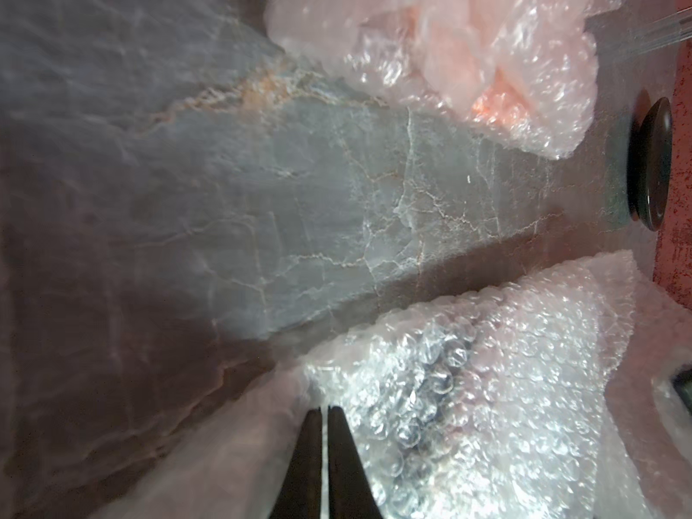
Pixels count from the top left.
(1) Depth to the spot at (x=8, y=122), please.
Solution: 0.049 m.
(2) the spot at (x=622, y=276) further than 0.1 m from cam
Return a boolean.
Solution: True
(3) which is deeper the spot at (x=111, y=149) or the spot at (x=550, y=329)
Solution: The spot at (x=550, y=329).
(4) which is deeper the spot at (x=443, y=433) or the spot at (x=562, y=190)
Solution: The spot at (x=562, y=190).
(5) Under 0.2 m from the camera, the spot at (x=402, y=250)? Return a boolean.
Solution: True
